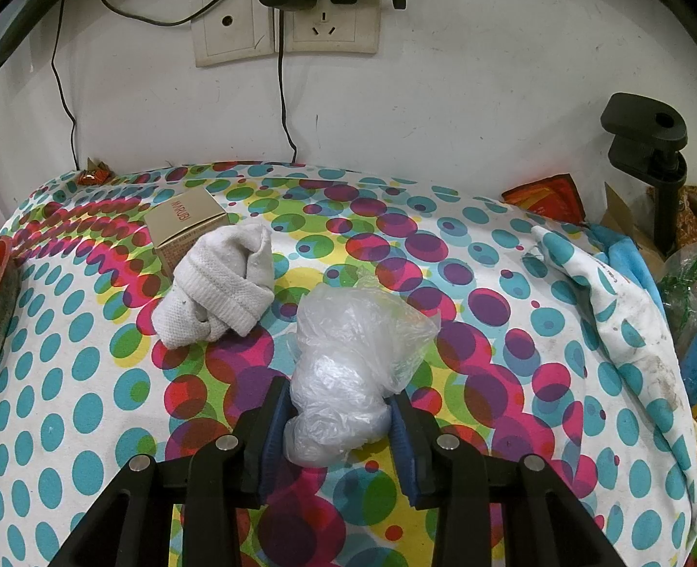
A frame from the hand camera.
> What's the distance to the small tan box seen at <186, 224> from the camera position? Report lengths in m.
~0.142m
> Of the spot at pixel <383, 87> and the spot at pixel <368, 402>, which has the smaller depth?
The spot at pixel <368, 402>
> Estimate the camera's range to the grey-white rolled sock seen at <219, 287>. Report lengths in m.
~0.128m
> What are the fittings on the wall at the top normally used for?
Plugging in electrical devices
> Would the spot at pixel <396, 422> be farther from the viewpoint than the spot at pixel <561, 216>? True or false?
False
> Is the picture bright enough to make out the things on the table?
Yes, it's well lit
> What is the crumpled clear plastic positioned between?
It is between the two dark jaws of the gripper.
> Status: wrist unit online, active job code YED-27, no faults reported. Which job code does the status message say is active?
The active job code is YED-27.
